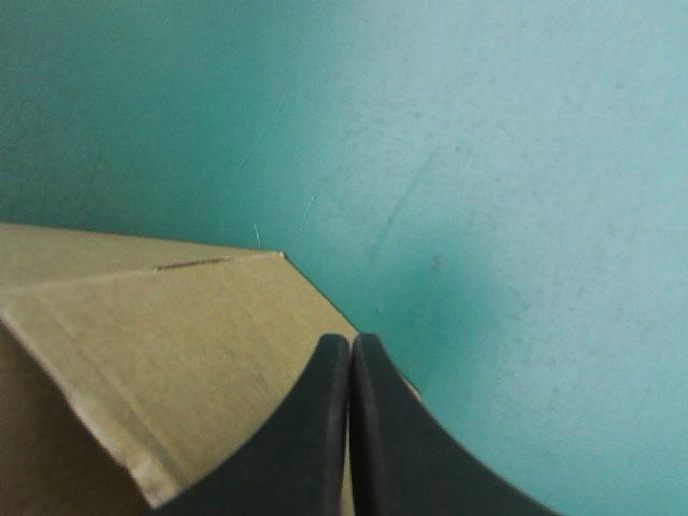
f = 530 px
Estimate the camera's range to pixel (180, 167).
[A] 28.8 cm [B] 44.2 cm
A
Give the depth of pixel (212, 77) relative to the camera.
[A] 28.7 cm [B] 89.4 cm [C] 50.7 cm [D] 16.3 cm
A
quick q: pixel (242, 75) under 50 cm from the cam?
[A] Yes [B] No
A
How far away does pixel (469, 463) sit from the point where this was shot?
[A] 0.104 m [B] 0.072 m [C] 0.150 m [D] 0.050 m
B
